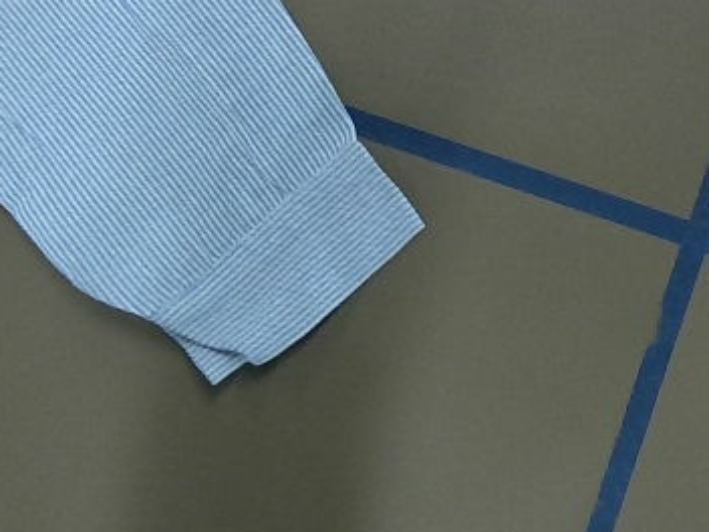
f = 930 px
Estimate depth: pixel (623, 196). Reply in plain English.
Pixel (623, 196) appears at a camera distance of 14.1 in.
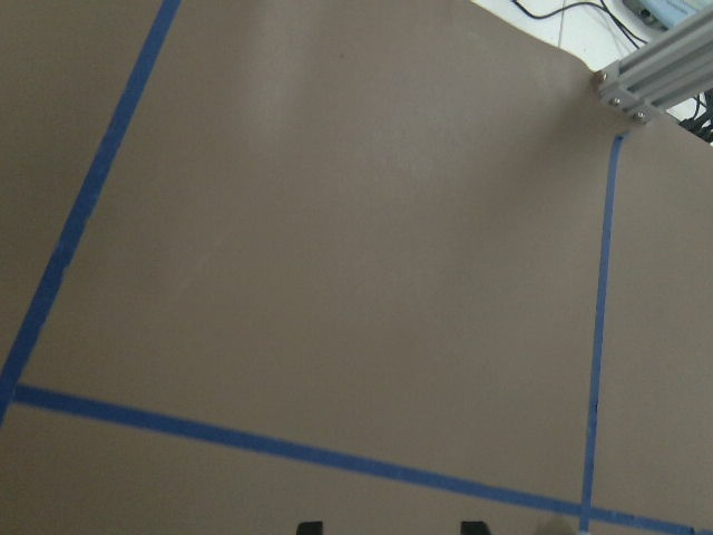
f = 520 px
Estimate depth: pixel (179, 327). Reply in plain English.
Pixel (179, 327) appears at a camera distance of 11.9 in.
